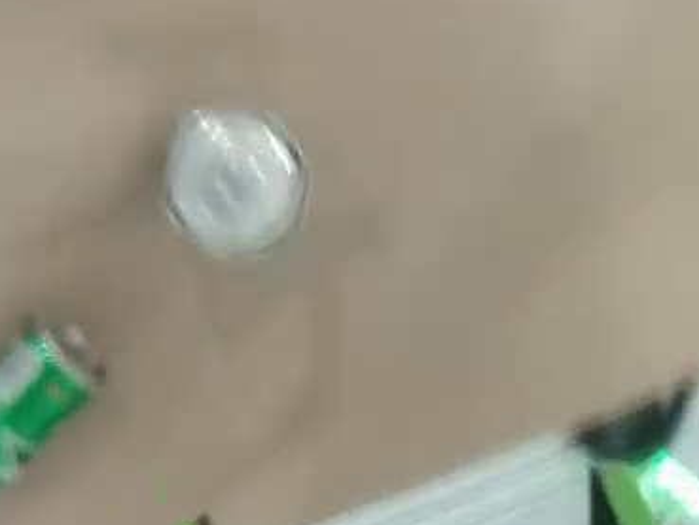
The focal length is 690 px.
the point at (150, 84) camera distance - 34.5 cm.
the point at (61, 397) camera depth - 31.5 cm.
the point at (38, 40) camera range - 31.7 cm.
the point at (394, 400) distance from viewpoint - 43.7 cm.
